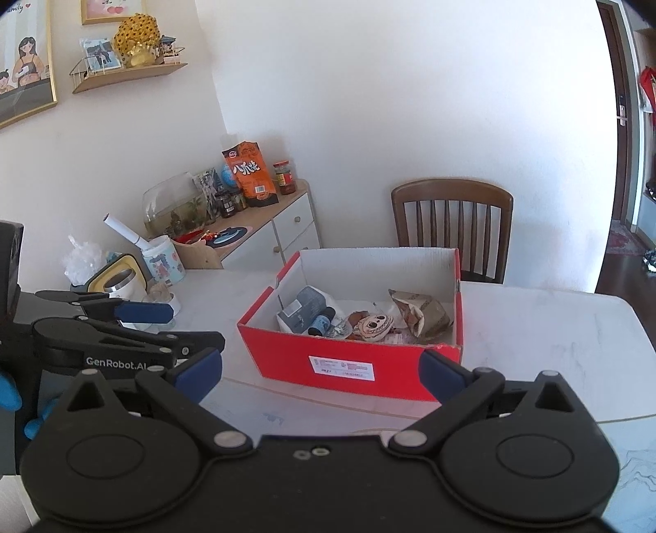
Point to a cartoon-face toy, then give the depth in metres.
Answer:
(373, 326), 0.392 metres

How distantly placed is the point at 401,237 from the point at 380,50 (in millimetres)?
712

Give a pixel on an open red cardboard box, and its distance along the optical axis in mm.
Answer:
[353, 369], 352 mm

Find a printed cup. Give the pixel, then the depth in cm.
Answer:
(162,260), 75.0 cm

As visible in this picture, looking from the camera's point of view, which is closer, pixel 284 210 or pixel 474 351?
pixel 474 351

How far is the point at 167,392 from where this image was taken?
0.224ft

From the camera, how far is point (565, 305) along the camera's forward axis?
16.01 inches

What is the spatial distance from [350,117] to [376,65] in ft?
0.73

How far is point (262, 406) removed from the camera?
398 mm

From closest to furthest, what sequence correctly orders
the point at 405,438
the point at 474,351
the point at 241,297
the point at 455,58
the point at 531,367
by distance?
the point at 405,438, the point at 531,367, the point at 474,351, the point at 241,297, the point at 455,58

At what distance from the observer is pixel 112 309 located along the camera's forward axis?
0.21m

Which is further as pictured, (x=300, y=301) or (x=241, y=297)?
(x=241, y=297)

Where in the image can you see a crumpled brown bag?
[418, 314]

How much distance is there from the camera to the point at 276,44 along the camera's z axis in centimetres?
92.6

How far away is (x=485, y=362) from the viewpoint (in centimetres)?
37.3

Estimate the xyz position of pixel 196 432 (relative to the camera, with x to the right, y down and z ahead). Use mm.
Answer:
(-26, 32, 55)

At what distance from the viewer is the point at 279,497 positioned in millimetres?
41

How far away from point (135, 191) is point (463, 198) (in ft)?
3.66

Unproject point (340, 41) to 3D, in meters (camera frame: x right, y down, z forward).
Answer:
(0.070, -0.852, 0.850)

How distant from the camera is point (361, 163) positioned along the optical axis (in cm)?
110.6

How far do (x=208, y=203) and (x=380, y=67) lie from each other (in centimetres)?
81.7
